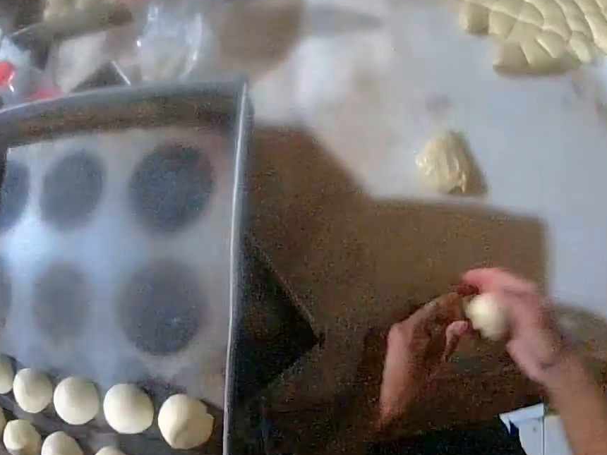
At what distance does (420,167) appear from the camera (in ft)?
1.77

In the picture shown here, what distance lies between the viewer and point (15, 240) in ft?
1.36

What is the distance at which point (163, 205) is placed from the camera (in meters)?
0.41

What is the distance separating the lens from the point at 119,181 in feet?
1.36

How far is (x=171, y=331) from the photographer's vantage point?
1.229 feet

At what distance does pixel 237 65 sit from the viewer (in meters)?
0.60

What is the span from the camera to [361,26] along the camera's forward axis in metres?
0.60

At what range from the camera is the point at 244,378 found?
1.385 ft

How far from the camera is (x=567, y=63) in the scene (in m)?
0.56

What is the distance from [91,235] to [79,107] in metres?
0.15

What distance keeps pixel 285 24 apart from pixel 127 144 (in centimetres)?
33.2

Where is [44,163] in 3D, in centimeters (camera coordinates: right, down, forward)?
(-29.6, -8.0, 42.9)

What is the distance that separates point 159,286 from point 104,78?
0.42m

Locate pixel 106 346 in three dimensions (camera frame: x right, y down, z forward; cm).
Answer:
(-19.2, 11.1, 37.8)

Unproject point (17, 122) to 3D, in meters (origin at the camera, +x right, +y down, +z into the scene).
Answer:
(-0.351, -0.138, 0.438)
